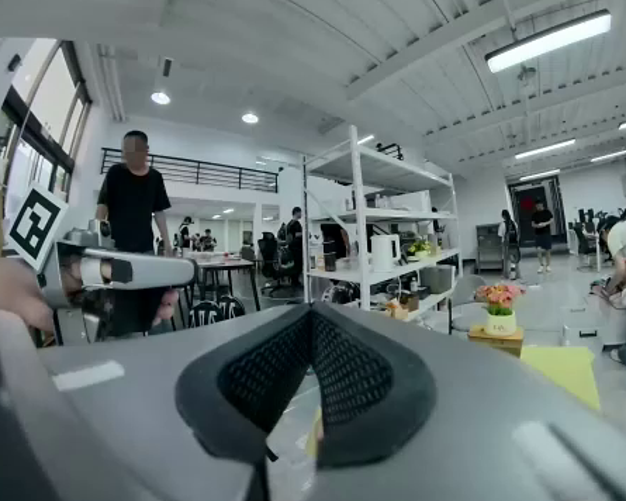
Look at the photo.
Question: Compute the depth of the flower pot seen at 500,304 in camera coordinates. In metres, please. Number only.
Answer: 0.65

Question: Compute the depth of the spot at pixel 397,187 in camera coordinates. In metres, please. Number only.
Answer: 2.54

Question: Compute the depth of the spot at pixel 175,103 in camera coordinates. In metres, please. Number only.
Answer: 4.35

Question: Compute the depth of the spot at pixel 237,149 in camera coordinates. In metres, please. Number only.
Answer: 6.51

Question: Compute the depth of the spot at pixel 342,83 in camera coordinates. In metres, please. Number only.
Answer: 1.83

Question: Compute the depth of the spot at pixel 305,44 in camera coordinates. In metres, please. Number only.
Answer: 1.28

Question: How much distance separates the camera from the spot at pixel 379,273, in metres? Number only.
Answer: 1.41

